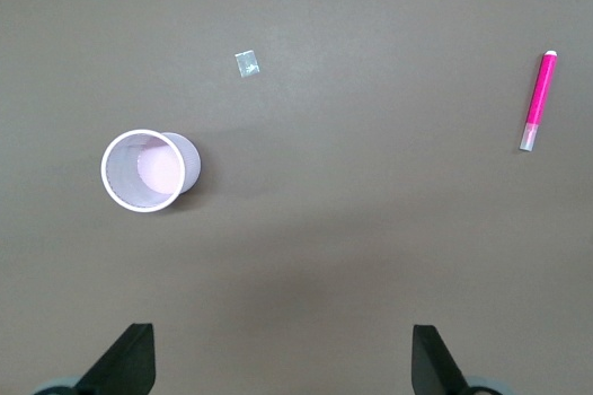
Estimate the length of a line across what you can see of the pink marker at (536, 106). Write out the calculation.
True size ≈ 13.0 cm
Edges: (526, 150), (551, 51)
Size in the image = √((551 − 526)² + (150 − 51)²) = 102 px
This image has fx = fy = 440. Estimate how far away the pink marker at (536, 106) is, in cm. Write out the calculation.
Distance from the camera = focal length × true size / size in the image = 440 × 13.0 / 102 = 56.1 cm
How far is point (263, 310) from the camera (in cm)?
58.8
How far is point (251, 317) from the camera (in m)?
0.59
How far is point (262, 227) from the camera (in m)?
0.57
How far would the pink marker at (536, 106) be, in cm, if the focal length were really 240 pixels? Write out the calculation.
Distance from the camera = focal length × true size / size in the image = 240 × 13.0 / 102 = 30.6 cm
